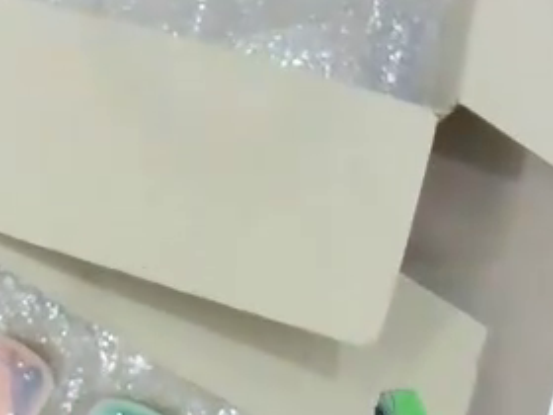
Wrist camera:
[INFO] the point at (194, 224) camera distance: 0.364 metres
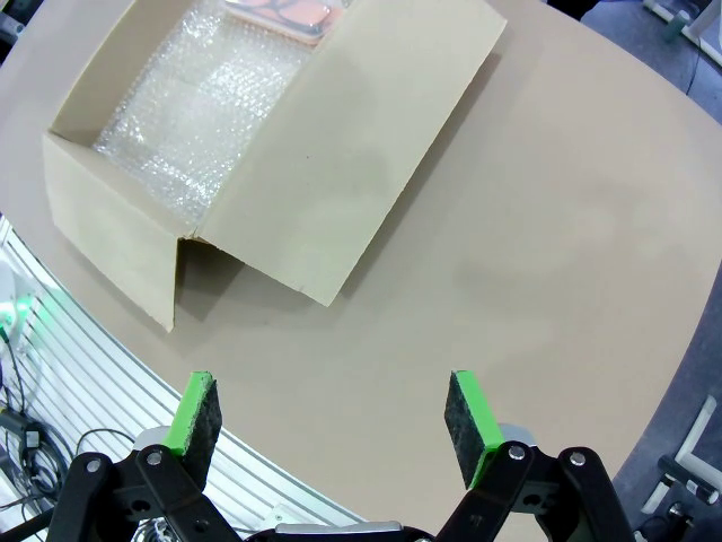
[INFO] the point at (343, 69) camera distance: 0.303 metres
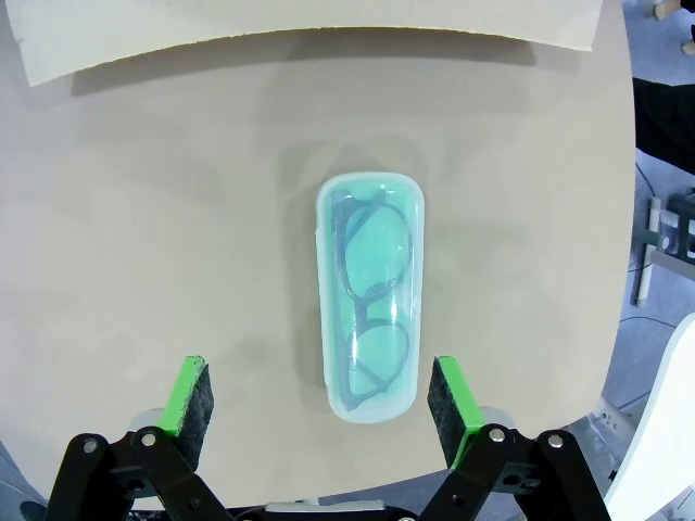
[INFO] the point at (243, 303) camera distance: 0.237 metres
